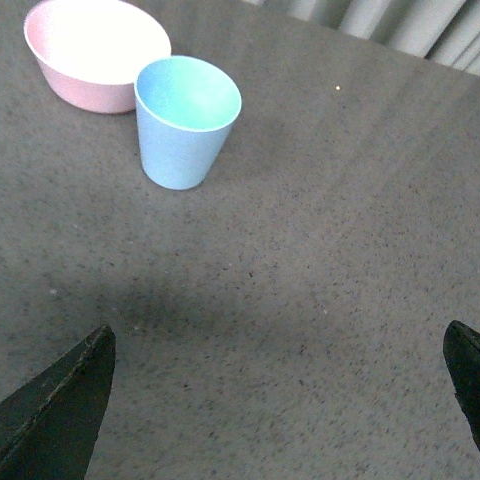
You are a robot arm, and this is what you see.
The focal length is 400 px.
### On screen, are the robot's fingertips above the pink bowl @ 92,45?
Nope.

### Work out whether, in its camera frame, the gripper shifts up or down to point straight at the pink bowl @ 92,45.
Up.

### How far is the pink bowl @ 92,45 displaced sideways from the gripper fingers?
Left: 0.159 metres.

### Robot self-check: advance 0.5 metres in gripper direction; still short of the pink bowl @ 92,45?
Nope.

